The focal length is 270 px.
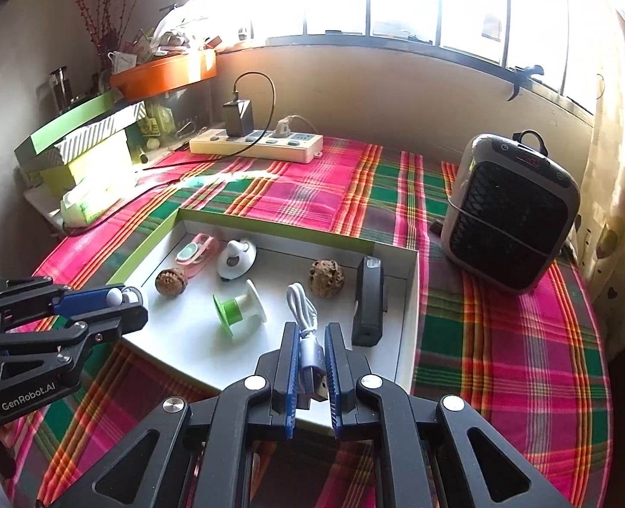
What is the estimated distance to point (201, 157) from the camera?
1.446ft

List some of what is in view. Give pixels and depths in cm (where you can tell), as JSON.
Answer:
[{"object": "tabletop", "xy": [505, 363], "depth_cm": 16.2}, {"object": "green spool", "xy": [235, 309], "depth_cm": 17.7}, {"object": "box", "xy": [410, 276]}, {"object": "heater", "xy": [510, 216], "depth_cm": 17.2}]

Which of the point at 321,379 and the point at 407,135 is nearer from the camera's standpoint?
the point at 321,379

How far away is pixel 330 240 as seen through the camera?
0.223 metres

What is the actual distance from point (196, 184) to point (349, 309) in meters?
0.293

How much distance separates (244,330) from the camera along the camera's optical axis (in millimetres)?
191

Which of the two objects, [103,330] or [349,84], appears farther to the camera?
[349,84]

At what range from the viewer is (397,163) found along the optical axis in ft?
1.357

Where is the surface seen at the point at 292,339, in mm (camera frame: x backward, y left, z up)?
(-103, 8, -34)

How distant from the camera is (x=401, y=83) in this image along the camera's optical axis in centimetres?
42.2

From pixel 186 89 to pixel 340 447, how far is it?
68.2 cm

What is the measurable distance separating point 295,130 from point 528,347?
52.5cm

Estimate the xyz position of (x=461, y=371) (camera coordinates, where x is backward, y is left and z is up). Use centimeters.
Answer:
(-16.2, -11.2, -8.7)

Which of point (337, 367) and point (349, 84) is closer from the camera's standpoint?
point (337, 367)

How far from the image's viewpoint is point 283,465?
12.2cm

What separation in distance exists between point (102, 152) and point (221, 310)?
0.455 m

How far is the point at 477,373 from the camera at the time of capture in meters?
0.159

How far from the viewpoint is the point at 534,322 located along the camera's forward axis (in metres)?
0.186
